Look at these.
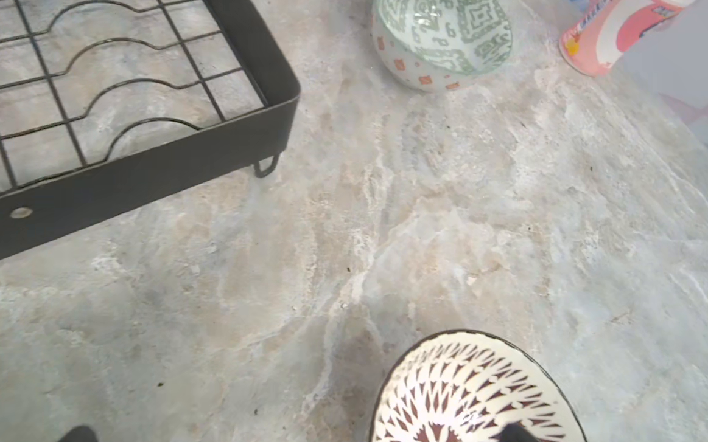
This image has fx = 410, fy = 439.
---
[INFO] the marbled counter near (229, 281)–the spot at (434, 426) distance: 145 mm.
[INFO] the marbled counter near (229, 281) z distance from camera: 250 mm.
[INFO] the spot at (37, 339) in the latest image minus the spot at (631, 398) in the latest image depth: -113 mm.
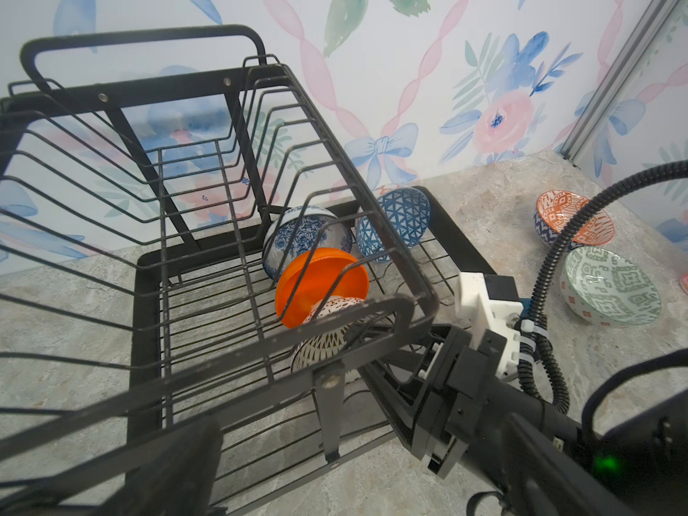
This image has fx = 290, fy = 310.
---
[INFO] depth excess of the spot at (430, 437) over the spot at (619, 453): 45 mm.
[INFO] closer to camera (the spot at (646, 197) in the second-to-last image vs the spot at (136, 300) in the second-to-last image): The spot at (136, 300) in the second-to-last image.
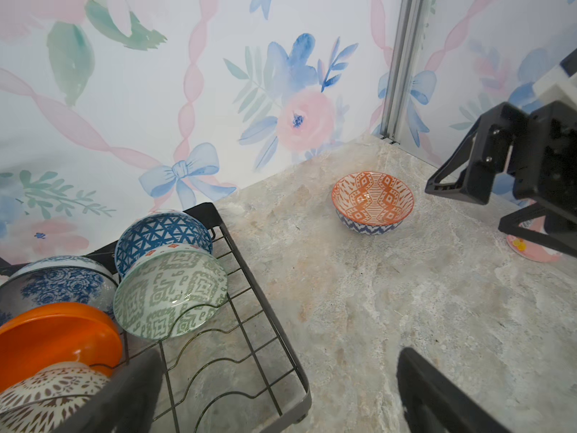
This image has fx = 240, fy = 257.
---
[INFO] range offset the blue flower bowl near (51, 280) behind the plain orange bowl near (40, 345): 56 mm.
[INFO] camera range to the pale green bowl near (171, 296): 310 mm.
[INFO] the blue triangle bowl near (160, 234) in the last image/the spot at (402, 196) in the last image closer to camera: The blue triangle bowl near (160, 234) in the last image.
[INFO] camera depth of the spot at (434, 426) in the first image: 245 mm.
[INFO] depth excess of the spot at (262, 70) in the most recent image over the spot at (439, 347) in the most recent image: 154 mm.
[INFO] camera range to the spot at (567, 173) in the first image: 389 mm.
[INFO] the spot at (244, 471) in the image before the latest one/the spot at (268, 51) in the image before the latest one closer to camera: The spot at (244, 471) in the image before the latest one.
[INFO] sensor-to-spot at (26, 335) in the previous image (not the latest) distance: 380 mm.
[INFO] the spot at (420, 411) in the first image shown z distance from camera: 244 mm.
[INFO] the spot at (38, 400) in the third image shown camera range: 166 mm.
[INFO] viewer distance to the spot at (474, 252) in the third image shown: 353 mm.
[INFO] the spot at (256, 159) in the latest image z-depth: 513 mm.
